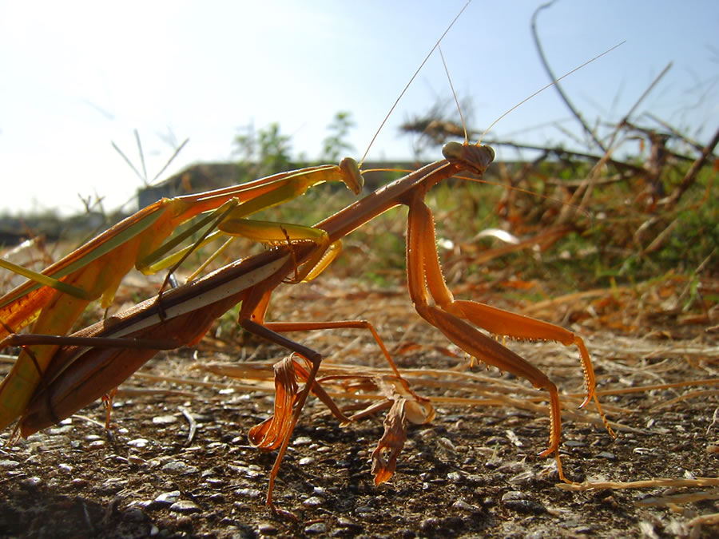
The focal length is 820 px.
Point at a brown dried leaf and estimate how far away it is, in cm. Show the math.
Position in the image: (390, 442)
Edge pixels: (379, 484), (402, 398)
Apparent size = sqrt((402 - 379)**2 + (484 - 398)**2) = 89 px
True size ~ 1.2 cm
Distance = focal length * true size / apparent size = 820 * 1.2 / 89 = 11.1 cm
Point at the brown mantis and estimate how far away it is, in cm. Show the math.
Position in the image: (264, 276)
Edge pixels: (14, 343), (580, 338)
Apparent size = sqrt((580 - 14)**2 + (343 - 338)**2) = 566 px
True size ~ 7.8 cm
Distance = focal length * true size / apparent size = 820 * 7.8 / 566 = 11.3 cm
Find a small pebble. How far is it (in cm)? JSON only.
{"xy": [526, 506], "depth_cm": 10.0}
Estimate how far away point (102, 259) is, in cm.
11.2
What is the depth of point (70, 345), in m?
0.11
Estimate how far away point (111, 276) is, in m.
0.11
